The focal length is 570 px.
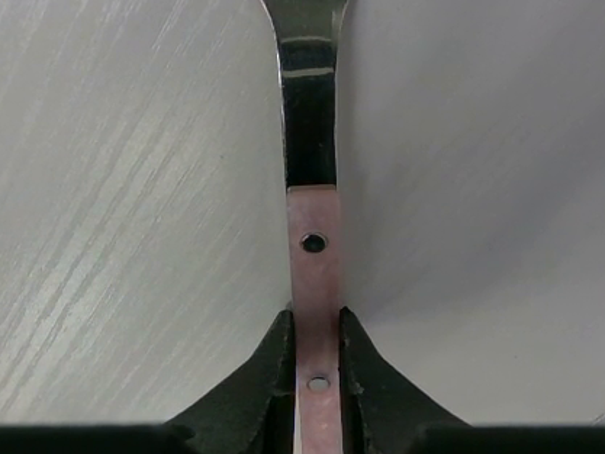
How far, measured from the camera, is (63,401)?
0.159 metres

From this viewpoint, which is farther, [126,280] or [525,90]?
[126,280]

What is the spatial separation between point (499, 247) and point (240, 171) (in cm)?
6.5

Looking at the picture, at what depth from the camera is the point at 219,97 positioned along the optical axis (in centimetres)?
11.5

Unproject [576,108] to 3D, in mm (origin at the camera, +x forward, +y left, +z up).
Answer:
(119, -58, 25)

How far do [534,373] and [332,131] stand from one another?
0.320 ft

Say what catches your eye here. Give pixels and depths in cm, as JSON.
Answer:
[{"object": "fork", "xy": [311, 134], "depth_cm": 11.6}]

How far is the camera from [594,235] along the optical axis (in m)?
0.136

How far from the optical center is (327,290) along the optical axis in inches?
5.26

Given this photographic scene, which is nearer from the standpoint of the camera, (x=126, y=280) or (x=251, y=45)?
(x=251, y=45)

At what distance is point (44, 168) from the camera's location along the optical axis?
122mm

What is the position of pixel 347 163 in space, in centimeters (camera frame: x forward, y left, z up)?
(12.4, -1.0, 1.4)

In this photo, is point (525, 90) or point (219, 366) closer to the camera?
point (525, 90)

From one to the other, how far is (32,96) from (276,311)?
0.073m

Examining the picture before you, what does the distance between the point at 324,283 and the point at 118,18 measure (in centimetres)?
7.0

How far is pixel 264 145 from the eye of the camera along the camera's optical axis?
0.398 feet

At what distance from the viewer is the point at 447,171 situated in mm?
126

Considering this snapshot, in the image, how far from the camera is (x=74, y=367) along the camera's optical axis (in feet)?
0.500
